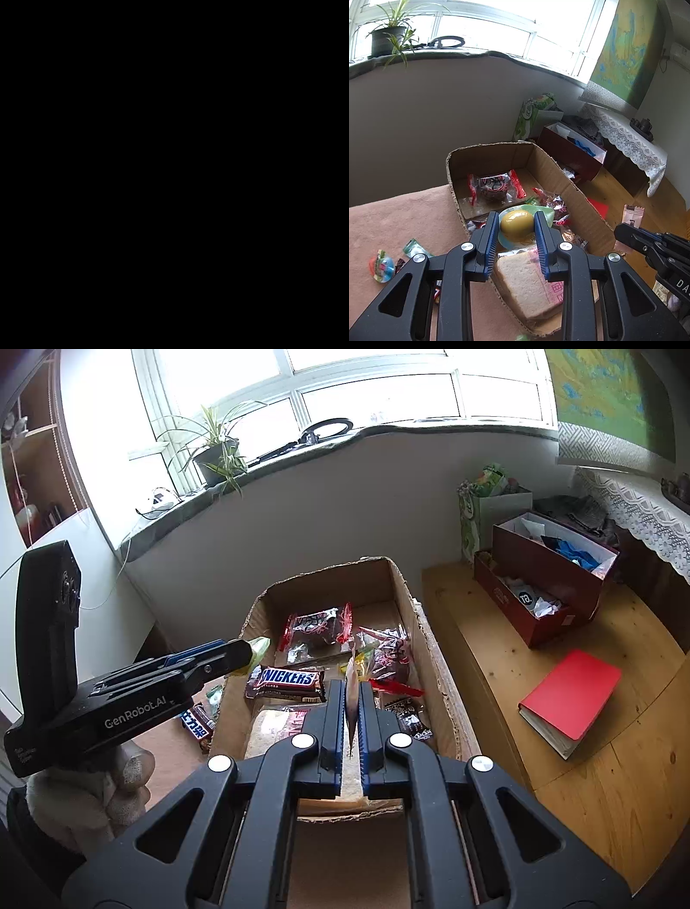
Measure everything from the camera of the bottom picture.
1. So how far is the chocolate bar seen at (287, 682) from point (225, 712)? Use a full sentence.
In the real scene, the chocolate bar seen at (287, 682) and point (225, 712) are separated by 6.5 cm, point to point.
2. So how far is point (340, 432) from point (445, 808)? Use a full sentence.
In the real scene, point (340, 432) and point (445, 808) are separated by 132.9 cm, point to point.
3. So how far is point (550, 698) from point (122, 548)? Use a full sentence.
In the real scene, point (550, 698) and point (122, 548) are separated by 120.9 cm, point to point.
4. So how far is point (502, 630) from point (161, 790)? Use a full sentence.
In the real scene, point (502, 630) and point (161, 790) are separated by 69.9 cm, point to point.
5. Can you tell how far the chocolate bar seen at (287, 682) is from the camera? Use a full sentence.
The distance from the camera to the chocolate bar seen at (287, 682) is 24.0 cm.
6. Along the camera's optical axis, how much farther is point (550, 698) than point (225, 712)? Use a full sentence.
Point (550, 698) is more remote from the camera than point (225, 712) by 16.6 cm.
7. Please determine whether point (122, 548) is closer to the camera than point (445, 808). (yes/no)
No
8. Tell me how far into the scene point (161, 790) sits, measured from the camera. Tell me briefly.
The z-distance from the camera to point (161, 790) is 20.1 cm.
